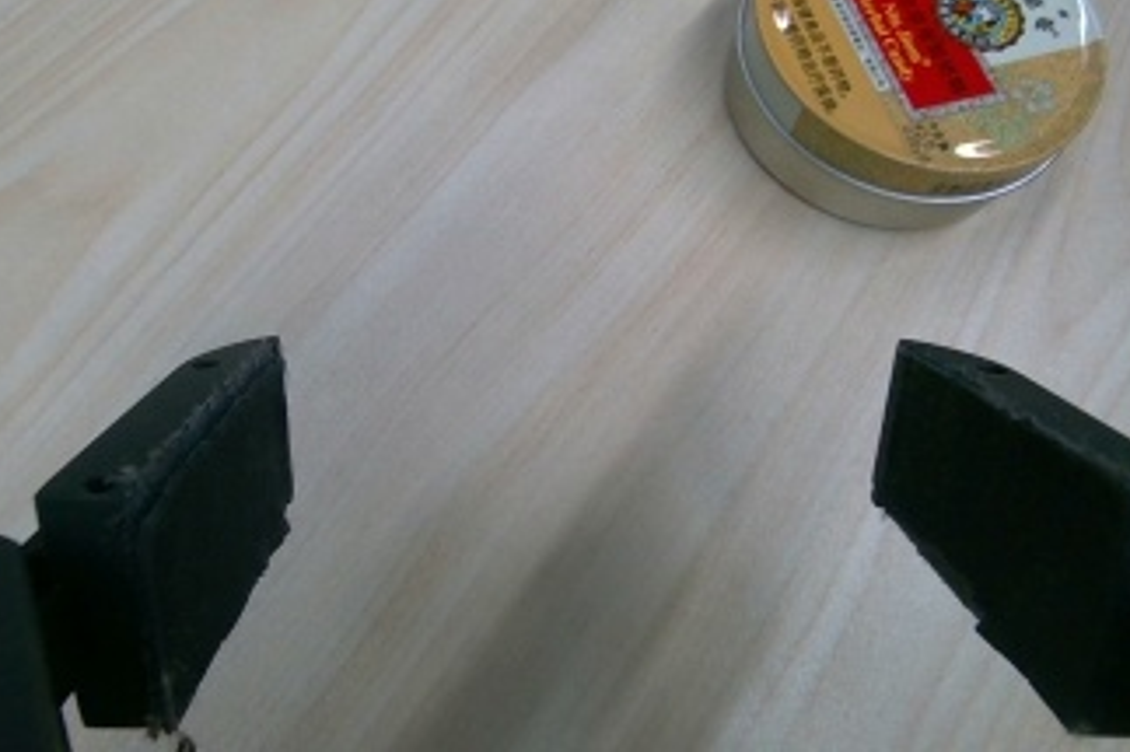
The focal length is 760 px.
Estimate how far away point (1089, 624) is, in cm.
6.7
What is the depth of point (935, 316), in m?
0.15
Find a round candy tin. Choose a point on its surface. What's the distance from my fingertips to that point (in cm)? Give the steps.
Where the fingertips would meet: pixel (582, 383), depth ≈ 11.4 cm
Round candy tin: pixel (918, 68), depth ≈ 14.6 cm
Forward = object depth - fingertip depth = 14.6 - 11.4 = 3.2 cm
Right of the fingertips ≈ 6.8 cm
Down from the fingertips ≈ -5.9 cm
Distance = √(forward² + right² + down²) = √(3.2² + 6.8² + (-5.9)²) = 9.6 cm
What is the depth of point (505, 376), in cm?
14.7
